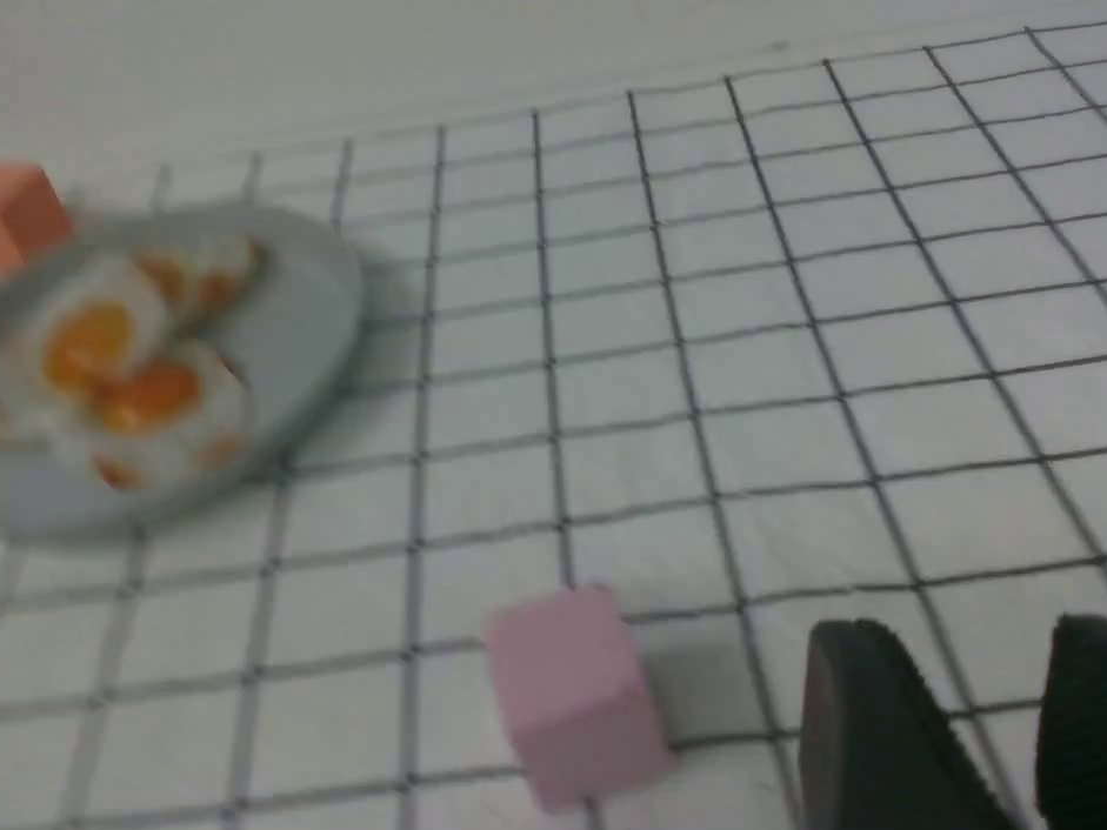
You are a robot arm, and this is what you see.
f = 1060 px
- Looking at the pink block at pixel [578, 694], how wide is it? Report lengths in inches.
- 1.4 in
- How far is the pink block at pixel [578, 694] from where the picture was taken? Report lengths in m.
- 0.243 m
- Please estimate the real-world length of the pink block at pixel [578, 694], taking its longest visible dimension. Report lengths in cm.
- 5.2 cm
